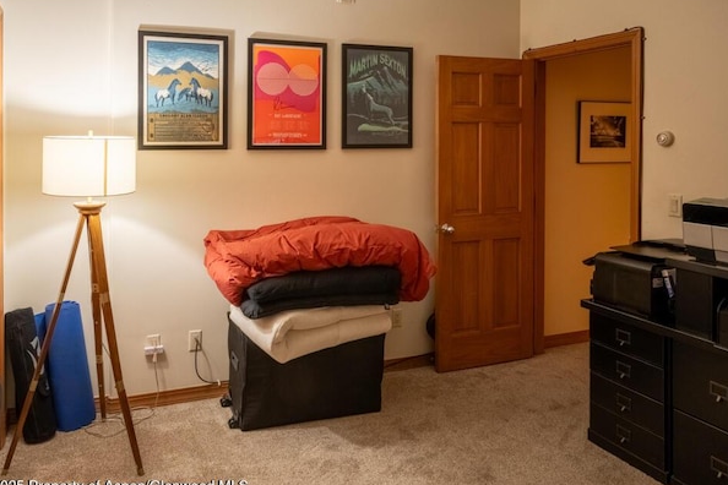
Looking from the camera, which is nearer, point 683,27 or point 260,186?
point 683,27

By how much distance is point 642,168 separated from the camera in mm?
3391

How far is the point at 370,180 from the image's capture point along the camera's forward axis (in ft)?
13.0

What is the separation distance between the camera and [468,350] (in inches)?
163

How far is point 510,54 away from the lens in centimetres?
431

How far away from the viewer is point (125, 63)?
11.0 ft

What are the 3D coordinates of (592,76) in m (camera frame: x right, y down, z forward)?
(1.64, -1.19, 4.60)

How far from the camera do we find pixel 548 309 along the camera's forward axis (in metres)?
4.64

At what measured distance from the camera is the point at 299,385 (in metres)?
3.25

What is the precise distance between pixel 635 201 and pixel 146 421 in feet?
9.24

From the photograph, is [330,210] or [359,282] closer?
[359,282]

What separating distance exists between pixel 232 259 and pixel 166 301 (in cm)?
80

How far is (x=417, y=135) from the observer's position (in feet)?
13.4

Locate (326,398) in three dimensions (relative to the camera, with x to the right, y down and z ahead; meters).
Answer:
(-0.19, 0.81, 3.32)

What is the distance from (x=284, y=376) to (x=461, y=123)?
6.26 ft

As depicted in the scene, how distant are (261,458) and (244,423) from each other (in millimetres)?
311

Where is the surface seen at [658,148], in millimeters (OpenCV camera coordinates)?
(1514, -481, 3297)

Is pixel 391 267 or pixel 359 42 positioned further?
pixel 359 42

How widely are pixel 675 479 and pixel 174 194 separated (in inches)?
109

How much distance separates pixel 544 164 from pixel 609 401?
76.2 inches

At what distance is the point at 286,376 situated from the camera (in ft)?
10.6
